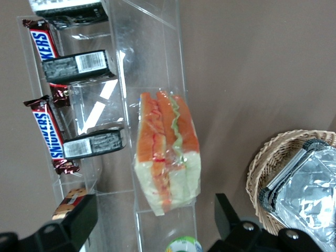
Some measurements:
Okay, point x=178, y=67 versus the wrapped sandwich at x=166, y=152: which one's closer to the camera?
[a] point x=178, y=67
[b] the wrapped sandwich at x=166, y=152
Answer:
b
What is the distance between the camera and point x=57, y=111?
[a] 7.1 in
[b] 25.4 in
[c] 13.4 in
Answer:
c
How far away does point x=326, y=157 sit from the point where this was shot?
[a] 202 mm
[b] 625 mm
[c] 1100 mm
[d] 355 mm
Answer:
d
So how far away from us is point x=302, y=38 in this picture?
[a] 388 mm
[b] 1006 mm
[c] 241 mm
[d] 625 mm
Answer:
a
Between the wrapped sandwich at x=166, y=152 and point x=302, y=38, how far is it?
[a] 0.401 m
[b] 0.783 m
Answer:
a
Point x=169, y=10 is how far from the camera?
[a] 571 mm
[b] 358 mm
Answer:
b
